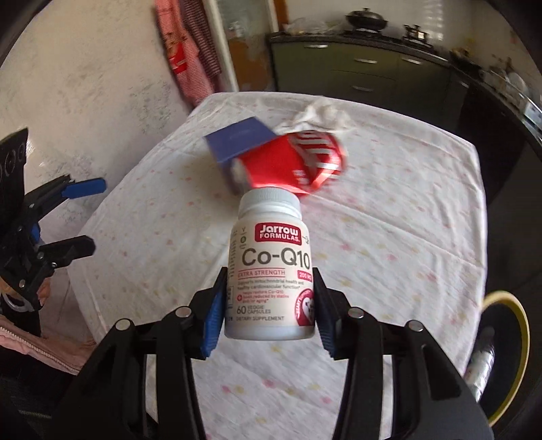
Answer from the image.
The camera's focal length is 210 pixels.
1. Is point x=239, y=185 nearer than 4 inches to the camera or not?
no
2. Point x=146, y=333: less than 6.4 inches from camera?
yes
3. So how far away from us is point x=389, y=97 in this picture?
41.8 inches
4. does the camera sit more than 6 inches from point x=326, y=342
no
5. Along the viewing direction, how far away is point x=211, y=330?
3.1 inches
